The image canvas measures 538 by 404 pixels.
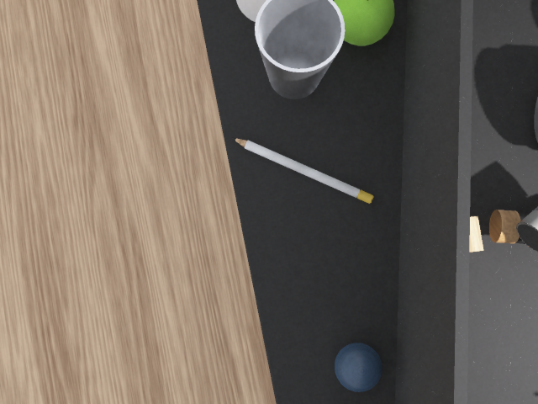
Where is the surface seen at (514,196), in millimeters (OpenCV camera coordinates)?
(240, -5, 554)

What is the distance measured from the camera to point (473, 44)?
1.883 ft

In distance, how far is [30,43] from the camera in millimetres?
1475

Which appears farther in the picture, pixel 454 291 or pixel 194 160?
pixel 194 160

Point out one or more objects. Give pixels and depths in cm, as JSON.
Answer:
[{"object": "pen", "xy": [305, 170], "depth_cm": 55.2}]

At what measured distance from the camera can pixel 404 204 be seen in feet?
1.773

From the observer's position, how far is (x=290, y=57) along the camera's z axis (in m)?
0.571

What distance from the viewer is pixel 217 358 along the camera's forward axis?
137.2 centimetres

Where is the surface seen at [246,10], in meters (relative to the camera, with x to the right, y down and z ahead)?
(-0.022, -0.190, 0.566)

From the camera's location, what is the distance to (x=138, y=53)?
1471 mm

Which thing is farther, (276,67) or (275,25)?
(275,25)

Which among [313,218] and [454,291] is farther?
[313,218]

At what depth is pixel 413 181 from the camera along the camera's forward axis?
0.513 metres

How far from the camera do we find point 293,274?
1.797 feet

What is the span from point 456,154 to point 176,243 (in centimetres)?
108.4

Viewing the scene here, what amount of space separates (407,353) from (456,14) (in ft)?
0.923

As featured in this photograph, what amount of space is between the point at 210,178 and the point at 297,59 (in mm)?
879

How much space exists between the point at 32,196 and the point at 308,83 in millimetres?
1114
